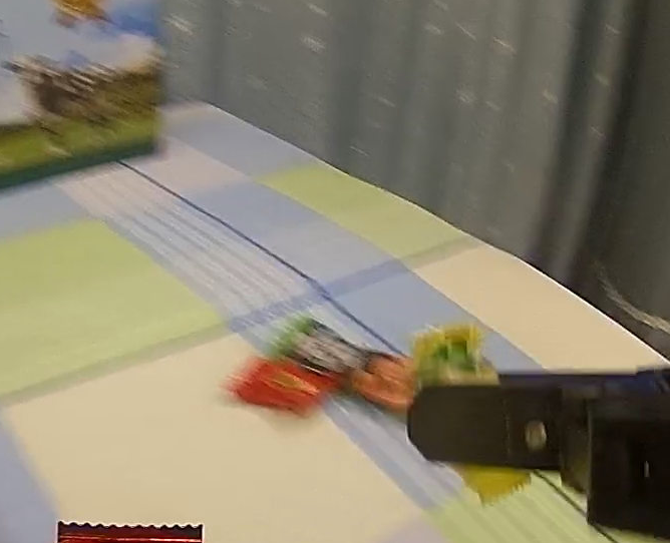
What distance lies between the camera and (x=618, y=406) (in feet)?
0.40

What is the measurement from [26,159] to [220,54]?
39.5cm

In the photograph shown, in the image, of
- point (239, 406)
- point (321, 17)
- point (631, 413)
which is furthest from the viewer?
point (321, 17)

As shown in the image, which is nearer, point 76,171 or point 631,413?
point 631,413

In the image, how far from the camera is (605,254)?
1507 mm

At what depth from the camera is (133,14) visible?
1.997 ft

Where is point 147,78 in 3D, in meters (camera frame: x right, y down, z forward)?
(-0.159, -0.176, 0.644)

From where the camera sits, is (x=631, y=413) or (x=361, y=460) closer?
(x=631, y=413)

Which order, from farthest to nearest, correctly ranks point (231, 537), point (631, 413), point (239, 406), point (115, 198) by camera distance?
point (115, 198) > point (239, 406) > point (231, 537) > point (631, 413)

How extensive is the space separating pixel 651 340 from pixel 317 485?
1.22 metres

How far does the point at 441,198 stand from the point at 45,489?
3.642 feet

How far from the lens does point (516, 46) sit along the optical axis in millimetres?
1221

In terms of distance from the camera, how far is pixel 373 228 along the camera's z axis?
589 millimetres

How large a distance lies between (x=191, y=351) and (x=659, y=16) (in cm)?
125.1

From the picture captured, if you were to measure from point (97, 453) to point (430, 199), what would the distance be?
1076 millimetres

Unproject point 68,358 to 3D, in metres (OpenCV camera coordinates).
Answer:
(-0.149, 0.047, 0.400)

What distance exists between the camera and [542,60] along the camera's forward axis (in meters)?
1.24

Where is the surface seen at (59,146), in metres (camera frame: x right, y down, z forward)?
(-0.230, -0.113, 0.610)

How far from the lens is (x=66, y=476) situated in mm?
322

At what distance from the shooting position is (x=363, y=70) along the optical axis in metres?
1.17

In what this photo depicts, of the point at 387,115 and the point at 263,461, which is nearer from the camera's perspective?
the point at 263,461

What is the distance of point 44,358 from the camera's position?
1.302 feet

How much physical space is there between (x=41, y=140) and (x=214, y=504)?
39.9 centimetres
